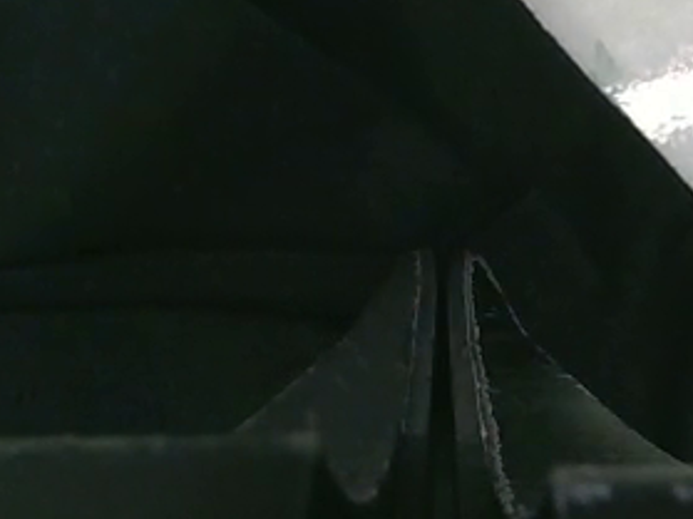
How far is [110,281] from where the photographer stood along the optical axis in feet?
0.50

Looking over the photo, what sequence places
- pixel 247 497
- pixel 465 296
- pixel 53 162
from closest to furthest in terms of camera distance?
pixel 247 497 → pixel 465 296 → pixel 53 162

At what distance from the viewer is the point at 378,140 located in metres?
0.15

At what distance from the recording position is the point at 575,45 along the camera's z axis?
0.489 feet

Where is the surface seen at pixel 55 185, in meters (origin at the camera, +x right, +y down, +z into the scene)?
(-0.042, -0.011, 0.146)

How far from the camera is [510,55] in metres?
0.15

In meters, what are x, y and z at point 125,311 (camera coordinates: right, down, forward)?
(-0.033, 0.008, 0.154)

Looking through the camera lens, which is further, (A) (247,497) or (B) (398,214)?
(B) (398,214)

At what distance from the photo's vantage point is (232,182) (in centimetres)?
15.0

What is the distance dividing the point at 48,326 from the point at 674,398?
99 millimetres

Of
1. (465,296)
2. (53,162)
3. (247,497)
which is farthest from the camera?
(53,162)

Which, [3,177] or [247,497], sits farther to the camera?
[3,177]

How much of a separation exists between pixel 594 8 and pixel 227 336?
0.251 ft

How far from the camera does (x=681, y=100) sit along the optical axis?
15.2 centimetres

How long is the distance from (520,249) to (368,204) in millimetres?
26

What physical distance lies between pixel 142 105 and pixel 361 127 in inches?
1.26

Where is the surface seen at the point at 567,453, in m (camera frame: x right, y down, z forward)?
(0.017, 0.015, 0.077)

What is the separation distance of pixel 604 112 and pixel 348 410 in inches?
3.27

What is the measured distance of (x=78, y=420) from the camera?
15.6 centimetres

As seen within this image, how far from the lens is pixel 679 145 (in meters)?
0.15

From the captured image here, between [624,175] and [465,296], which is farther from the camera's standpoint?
[624,175]

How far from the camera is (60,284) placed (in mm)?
152
